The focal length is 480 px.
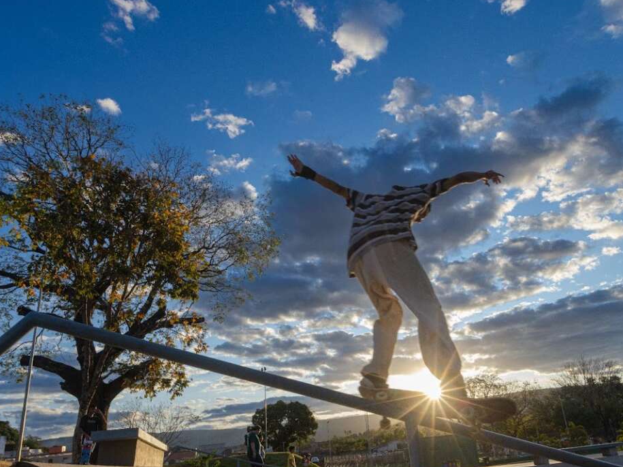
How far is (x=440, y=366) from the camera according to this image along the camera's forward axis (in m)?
2.58

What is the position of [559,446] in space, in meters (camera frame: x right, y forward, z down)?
(12.25, 21.93, 10.52)

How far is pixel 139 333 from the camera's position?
48.4 feet

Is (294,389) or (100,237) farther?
(100,237)

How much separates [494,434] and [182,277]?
14181mm

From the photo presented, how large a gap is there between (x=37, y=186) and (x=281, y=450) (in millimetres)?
42095

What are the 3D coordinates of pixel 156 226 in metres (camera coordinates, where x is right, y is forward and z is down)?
(-4.55, 14.64, -0.14)

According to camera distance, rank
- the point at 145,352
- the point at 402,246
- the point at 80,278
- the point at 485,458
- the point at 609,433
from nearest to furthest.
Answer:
the point at 145,352 → the point at 402,246 → the point at 80,278 → the point at 485,458 → the point at 609,433

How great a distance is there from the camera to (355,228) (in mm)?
3131

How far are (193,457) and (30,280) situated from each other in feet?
77.0

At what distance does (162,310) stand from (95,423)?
378 centimetres

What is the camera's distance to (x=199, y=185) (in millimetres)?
17013

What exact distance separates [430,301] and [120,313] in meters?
13.5

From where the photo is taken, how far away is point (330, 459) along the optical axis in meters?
39.0

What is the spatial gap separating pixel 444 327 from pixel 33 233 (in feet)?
45.2

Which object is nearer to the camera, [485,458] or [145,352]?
[145,352]

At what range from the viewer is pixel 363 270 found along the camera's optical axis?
3037 mm

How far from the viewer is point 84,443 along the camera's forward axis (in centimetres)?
1184

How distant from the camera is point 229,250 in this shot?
17.7m

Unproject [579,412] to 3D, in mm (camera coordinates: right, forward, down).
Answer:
(28426, 47224, 18955)

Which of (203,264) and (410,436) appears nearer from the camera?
(410,436)

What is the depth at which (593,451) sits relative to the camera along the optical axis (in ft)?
35.0

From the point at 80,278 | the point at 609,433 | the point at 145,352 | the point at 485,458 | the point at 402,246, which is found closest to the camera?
the point at 145,352
